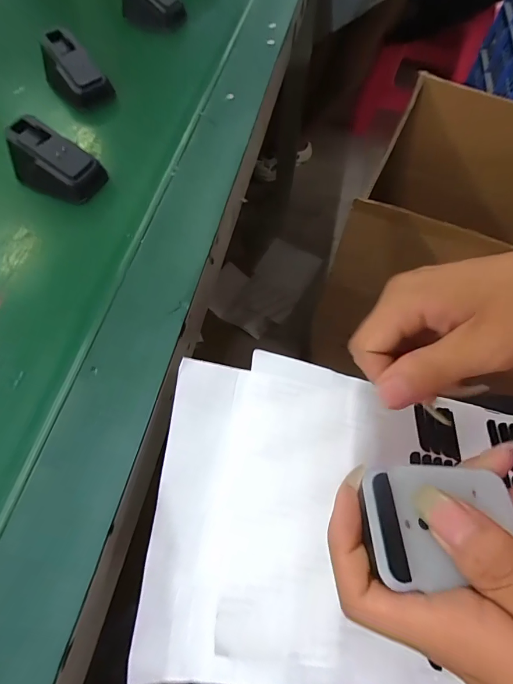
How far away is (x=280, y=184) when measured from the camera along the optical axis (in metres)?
1.332

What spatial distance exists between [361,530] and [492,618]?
4.9 centimetres

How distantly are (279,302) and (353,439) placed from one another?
908mm

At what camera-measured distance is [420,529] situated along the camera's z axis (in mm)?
148

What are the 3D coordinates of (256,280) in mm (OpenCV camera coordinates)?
(1, -189, 1134)

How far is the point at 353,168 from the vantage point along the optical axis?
1.448 meters

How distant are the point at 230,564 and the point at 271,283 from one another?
0.984 m

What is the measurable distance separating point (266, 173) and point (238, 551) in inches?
51.47

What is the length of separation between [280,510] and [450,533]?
10.1 centimetres

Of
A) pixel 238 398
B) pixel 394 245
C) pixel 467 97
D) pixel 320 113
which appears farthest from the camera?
pixel 320 113

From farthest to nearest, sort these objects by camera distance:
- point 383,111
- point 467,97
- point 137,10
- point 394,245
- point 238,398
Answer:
point 383,111, point 467,97, point 394,245, point 137,10, point 238,398

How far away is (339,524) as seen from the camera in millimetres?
158

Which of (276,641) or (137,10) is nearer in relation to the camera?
(276,641)

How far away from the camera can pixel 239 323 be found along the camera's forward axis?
44.44 inches

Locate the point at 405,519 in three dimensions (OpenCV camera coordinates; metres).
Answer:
(0.060, 0.072, 0.150)

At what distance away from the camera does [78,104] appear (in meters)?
0.358

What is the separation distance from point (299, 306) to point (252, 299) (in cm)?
14.9

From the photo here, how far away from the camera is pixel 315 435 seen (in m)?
0.244

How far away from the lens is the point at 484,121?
66.0cm

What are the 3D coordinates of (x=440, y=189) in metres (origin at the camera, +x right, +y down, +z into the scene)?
(0.389, -0.323, 0.786)

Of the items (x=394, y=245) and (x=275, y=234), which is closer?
(x=394, y=245)

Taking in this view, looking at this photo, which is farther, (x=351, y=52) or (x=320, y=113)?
(x=320, y=113)

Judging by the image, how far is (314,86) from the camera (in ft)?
4.169
